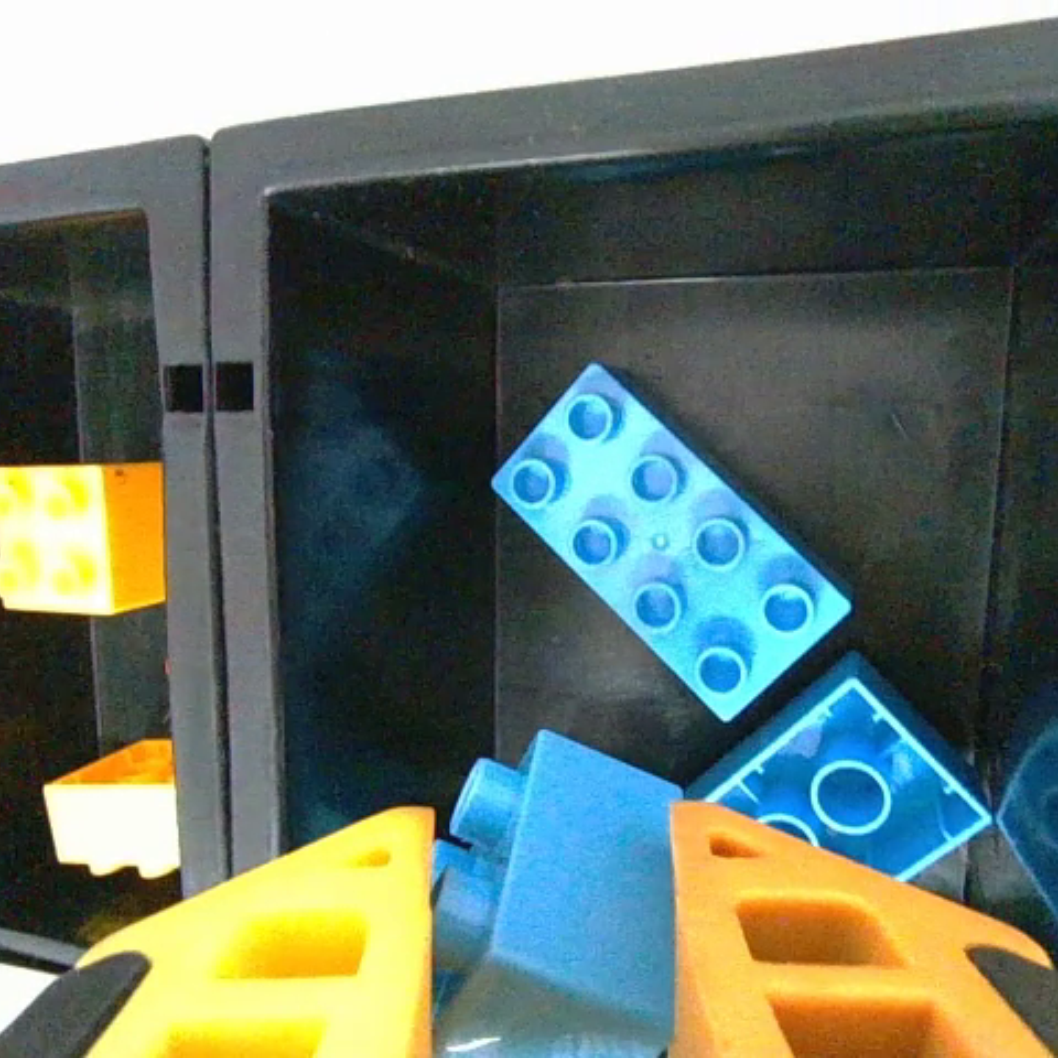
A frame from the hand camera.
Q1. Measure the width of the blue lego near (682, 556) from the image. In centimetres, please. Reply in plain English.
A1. roughly 3.0cm

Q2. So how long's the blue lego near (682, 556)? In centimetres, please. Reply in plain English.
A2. My estimate is 6.2cm.

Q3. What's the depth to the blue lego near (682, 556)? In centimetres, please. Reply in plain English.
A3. Roughly 15.5cm from the viewpoint.

